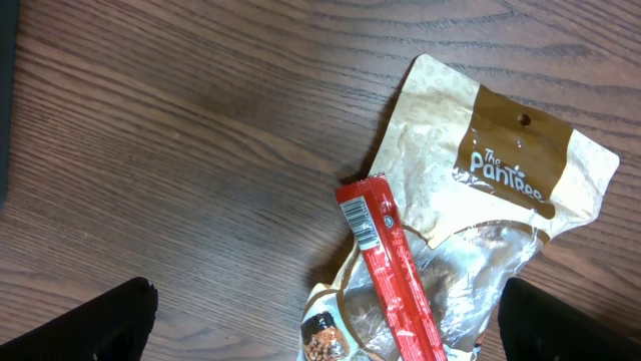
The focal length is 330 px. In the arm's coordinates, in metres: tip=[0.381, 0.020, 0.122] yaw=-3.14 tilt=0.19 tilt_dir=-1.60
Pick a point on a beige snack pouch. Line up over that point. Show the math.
Beige snack pouch: pixel (499, 175)
Spot straight below the gripper: (319, 181)
Error right in the picture ≈ 0.107 m
Error up in the picture ≈ 0.011 m
Picture right, in the arm's axes = (cos(yaw), sin(yaw)) = (cos(-3.14), sin(-3.14)) = (-1.000, -0.002)
Picture up, in the arm's axes = (-sin(yaw), cos(yaw)) = (0.002, -1.000)
Move = error right × picture right + error up × picture up = 0.107 × (-1.000, -0.002) + 0.011 × (0.002, -1.000) = (-0.107, -0.011) m
New position = tip + move = (0.381, 0.020) + (-0.107, -0.011) = (0.274, 0.009) m
Length of the move = √((-0.107)² + (-0.011)²) = 0.108 m
Lined up to begin with (within 0.02 m)? 0.108 ≥ 0.02, so no
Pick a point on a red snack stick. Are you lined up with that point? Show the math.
Red snack stick: pixel (366, 199)
Spot straight below the gripper: (319, 181)
Error right in the picture ≈ 0.029 m
Error up in the picture ≈ -0.005 m
Picture right, in the arm's axes = (cos(yaw), sin(yaw)) = (cos(-3.14), sin(-3.14)) = (-1.000, -0.002)
Picture up, in the arm's axes = (-sin(yaw), cos(yaw)) = (0.002, -1.000)
Move = error right × picture right + error up × picture up = 0.029 × (-1.000, -0.002) + (-0.005) × (0.002, -1.000) = (-0.029, 0.005) m
New position = tip + move = (0.381, 0.020) + (-0.029, 0.005) = (0.352, 0.025) m
Length of the move = √((-0.029)² + 0.005²) = 0.029 m
Lined up (within 0.02 m)? 0.029 ≥ 0.02, so no
